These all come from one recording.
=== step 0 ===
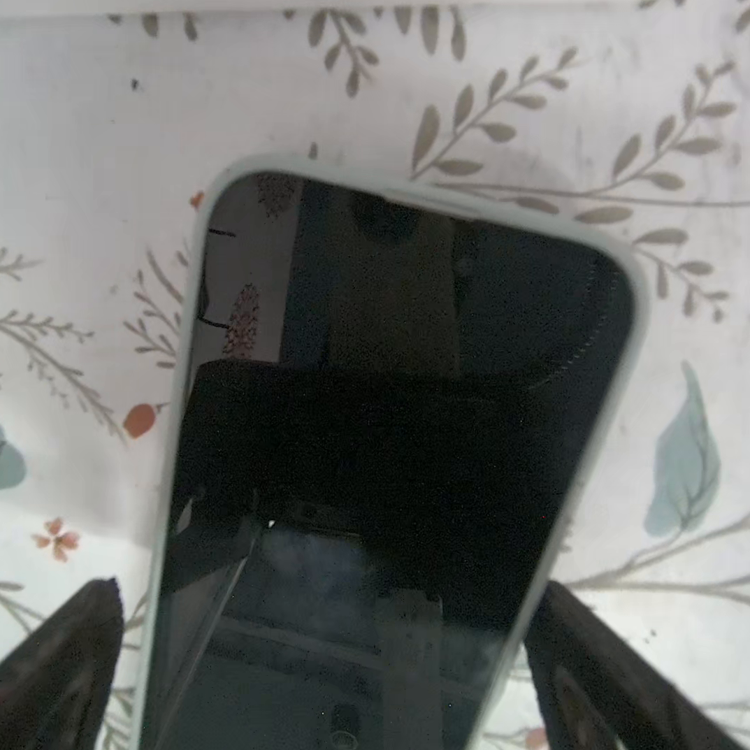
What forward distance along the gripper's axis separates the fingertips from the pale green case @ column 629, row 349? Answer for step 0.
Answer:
10mm
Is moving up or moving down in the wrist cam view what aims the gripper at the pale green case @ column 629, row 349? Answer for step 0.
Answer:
up
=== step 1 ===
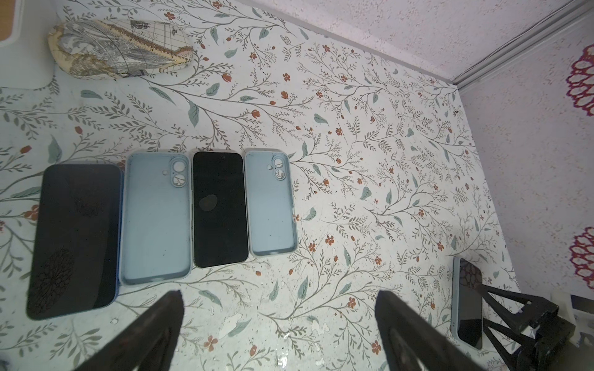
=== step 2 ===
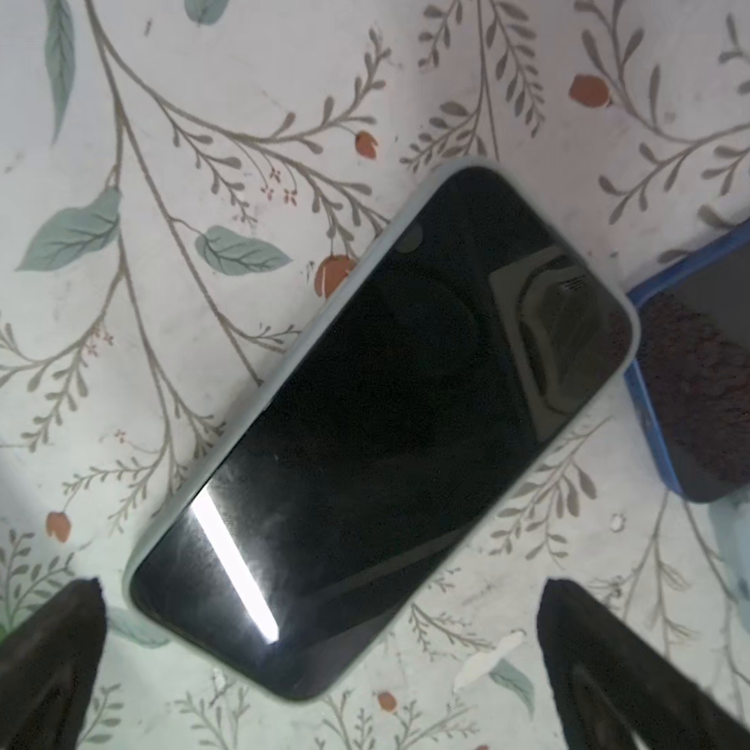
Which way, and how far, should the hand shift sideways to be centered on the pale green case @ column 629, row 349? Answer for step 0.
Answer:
54mm to the right
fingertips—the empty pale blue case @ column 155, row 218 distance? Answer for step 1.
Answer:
222mm
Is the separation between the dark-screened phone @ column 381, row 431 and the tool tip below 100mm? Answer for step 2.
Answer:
yes
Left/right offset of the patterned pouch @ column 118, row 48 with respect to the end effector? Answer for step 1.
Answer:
197mm to the left
